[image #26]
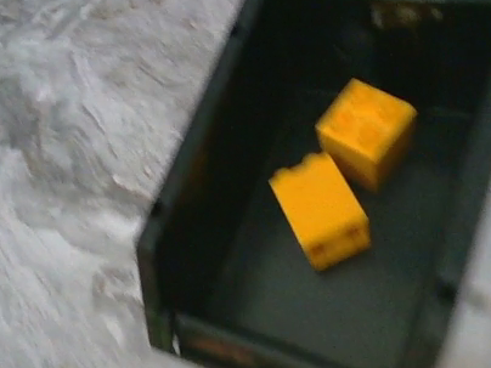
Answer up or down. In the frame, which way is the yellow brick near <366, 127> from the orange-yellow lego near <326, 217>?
up
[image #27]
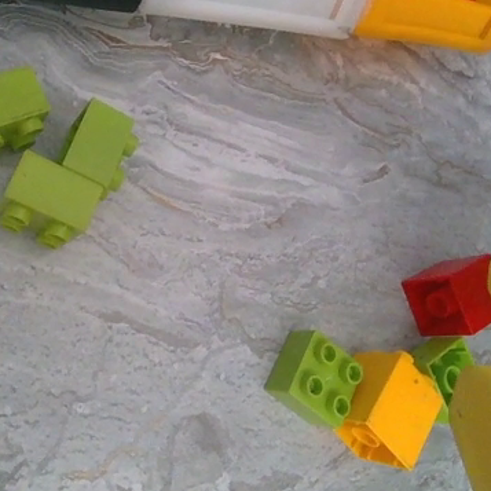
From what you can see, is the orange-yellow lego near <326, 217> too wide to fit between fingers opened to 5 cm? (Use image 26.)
no
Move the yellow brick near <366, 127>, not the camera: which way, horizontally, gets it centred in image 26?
left
